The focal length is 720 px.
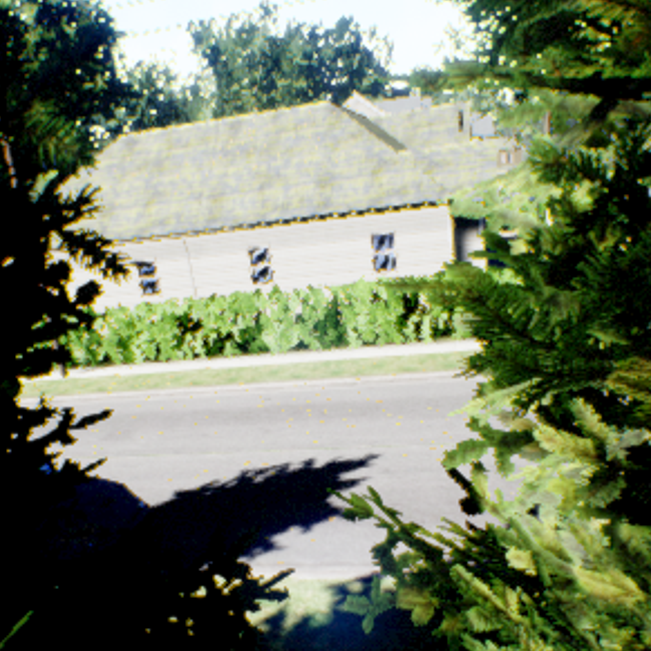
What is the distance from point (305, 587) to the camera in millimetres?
7627

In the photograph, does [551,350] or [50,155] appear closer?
[551,350]

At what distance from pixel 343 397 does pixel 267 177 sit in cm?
1714

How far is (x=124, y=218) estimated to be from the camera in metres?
31.4

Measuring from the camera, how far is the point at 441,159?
29434 millimetres

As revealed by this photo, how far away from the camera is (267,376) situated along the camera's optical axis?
58.6ft

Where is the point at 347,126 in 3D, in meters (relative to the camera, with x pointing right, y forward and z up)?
(0.90, 31.67, 8.06)

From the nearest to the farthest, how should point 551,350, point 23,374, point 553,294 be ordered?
point 551,350 → point 553,294 → point 23,374

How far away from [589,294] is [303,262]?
28272mm

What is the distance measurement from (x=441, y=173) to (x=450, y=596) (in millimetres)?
23626

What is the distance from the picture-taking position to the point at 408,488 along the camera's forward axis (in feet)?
33.6

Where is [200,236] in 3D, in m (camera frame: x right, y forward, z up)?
(-5.11, 30.05, 3.48)

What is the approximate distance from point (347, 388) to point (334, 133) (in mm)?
17848

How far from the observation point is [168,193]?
31.7 meters

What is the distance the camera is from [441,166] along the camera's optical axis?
95.8ft

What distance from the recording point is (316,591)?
7.50 m

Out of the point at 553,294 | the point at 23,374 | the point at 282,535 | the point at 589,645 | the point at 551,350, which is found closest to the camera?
the point at 551,350

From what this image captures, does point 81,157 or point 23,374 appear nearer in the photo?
point 81,157

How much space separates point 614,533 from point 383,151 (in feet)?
95.1

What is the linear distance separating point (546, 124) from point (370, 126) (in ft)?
96.3

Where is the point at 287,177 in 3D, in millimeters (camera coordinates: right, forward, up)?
(-1568, 30476, 5800)

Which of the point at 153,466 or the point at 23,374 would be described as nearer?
the point at 23,374

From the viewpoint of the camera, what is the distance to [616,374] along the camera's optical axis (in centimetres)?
128
